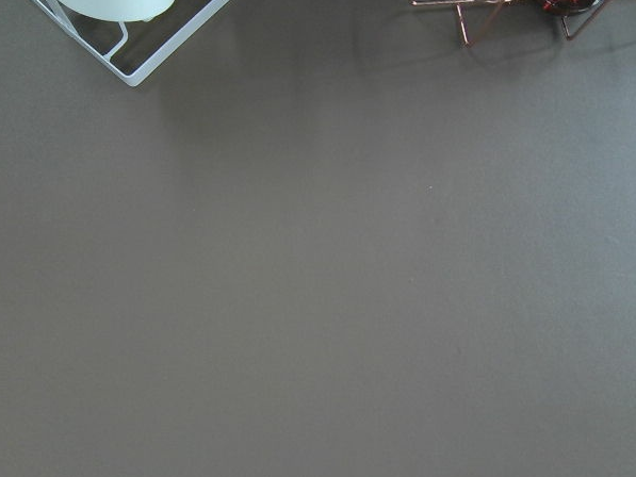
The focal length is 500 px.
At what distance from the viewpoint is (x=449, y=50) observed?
413 mm

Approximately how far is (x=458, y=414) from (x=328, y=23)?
1.052ft

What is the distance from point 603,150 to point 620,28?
11.7cm

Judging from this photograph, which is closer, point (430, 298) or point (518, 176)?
point (430, 298)

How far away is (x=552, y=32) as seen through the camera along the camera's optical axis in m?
0.425

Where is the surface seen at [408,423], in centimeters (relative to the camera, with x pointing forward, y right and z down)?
(35.0, 6.4, 13.1)

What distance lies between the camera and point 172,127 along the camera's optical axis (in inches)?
14.96

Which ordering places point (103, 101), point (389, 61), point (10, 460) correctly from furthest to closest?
point (389, 61) > point (103, 101) > point (10, 460)

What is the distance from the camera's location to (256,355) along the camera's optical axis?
0.351 metres

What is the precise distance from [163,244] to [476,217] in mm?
238

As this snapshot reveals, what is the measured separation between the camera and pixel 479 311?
370 millimetres

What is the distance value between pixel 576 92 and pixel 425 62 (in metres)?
0.129

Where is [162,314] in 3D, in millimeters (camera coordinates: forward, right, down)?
(351, -111, 54)

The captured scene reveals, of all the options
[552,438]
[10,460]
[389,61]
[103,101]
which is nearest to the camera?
[10,460]

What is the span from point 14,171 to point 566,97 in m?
0.437

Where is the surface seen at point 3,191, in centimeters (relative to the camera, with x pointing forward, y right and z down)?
(36.0, -22.9, -3.5)

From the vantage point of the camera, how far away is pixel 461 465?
34.6 cm

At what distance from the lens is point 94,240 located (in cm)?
35.8

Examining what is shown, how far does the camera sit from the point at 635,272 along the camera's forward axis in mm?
387

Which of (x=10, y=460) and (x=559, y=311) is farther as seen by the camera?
(x=559, y=311)

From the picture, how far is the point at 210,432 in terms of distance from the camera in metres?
0.337

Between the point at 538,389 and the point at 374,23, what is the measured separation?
0.314 m
